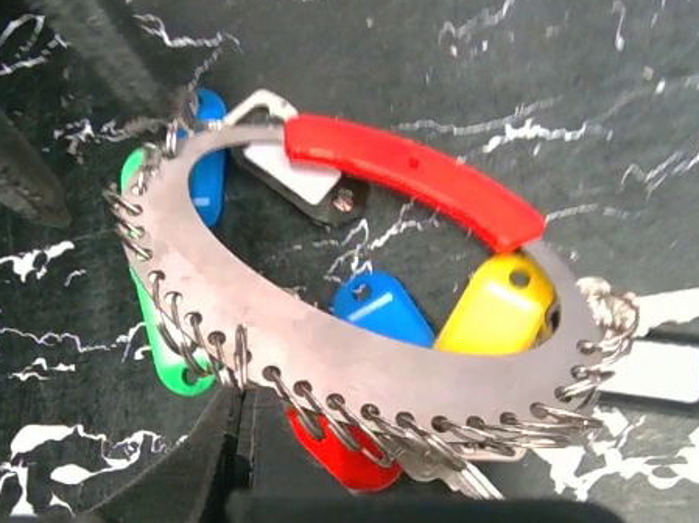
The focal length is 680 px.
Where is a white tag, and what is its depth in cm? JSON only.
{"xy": [660, 368], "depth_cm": 17.8}
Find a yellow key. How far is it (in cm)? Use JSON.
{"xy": [500, 321], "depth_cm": 17.8}
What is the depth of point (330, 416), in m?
0.156
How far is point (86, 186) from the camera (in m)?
0.244
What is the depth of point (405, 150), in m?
0.191
